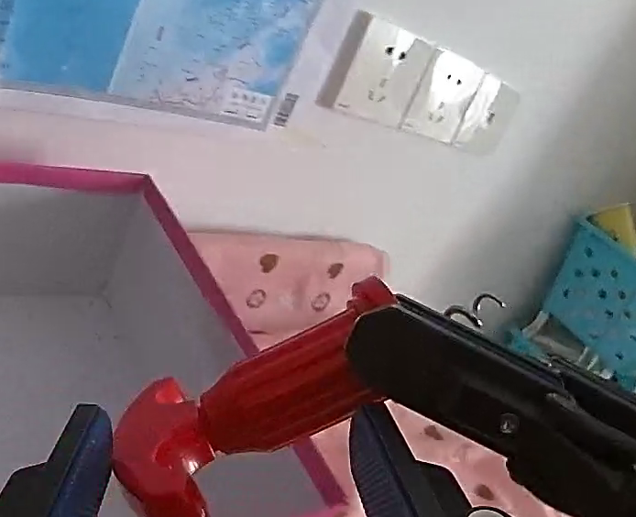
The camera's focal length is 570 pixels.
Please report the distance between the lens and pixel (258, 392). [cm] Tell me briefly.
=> 13.0 centimetres from the camera.
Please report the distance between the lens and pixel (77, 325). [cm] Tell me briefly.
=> 35.2 centimetres from the camera.
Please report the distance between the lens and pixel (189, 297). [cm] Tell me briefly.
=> 30.8 centimetres from the camera.
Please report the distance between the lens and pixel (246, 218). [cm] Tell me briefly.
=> 47.0 centimetres from the camera.
